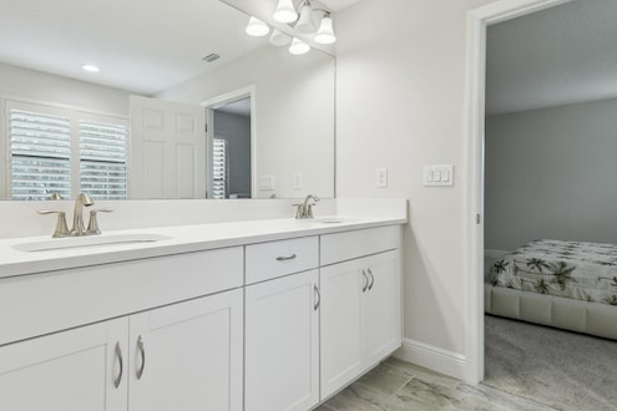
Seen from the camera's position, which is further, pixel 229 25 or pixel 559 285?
pixel 559 285

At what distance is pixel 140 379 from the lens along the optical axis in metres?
0.95

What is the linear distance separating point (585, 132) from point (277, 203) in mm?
5058

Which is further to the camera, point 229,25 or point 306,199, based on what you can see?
point 306,199

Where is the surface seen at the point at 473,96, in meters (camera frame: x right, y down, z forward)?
(0.86, -0.58, 1.98)

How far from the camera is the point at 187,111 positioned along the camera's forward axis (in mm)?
1745

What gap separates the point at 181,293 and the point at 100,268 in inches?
9.9

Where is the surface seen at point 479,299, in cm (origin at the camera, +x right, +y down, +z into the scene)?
(91, 51, 203)

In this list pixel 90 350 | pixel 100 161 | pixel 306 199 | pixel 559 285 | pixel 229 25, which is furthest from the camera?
pixel 559 285

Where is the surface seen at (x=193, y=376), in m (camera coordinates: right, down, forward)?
(-0.35, 0.52, 1.08)

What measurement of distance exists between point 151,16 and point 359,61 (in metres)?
1.36

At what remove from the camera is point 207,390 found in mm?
1114

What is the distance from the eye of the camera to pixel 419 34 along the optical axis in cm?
218

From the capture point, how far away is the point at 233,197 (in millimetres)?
1978

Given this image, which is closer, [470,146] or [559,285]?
[470,146]

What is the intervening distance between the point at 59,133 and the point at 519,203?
6.07 meters

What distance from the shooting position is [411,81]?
2204 millimetres

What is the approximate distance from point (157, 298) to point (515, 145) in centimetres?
609

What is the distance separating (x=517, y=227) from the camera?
5763 millimetres

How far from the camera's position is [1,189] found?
1160 mm

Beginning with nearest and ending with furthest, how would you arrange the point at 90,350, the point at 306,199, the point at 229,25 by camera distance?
the point at 90,350, the point at 229,25, the point at 306,199

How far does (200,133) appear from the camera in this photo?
1823mm

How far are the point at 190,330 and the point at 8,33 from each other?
120 centimetres
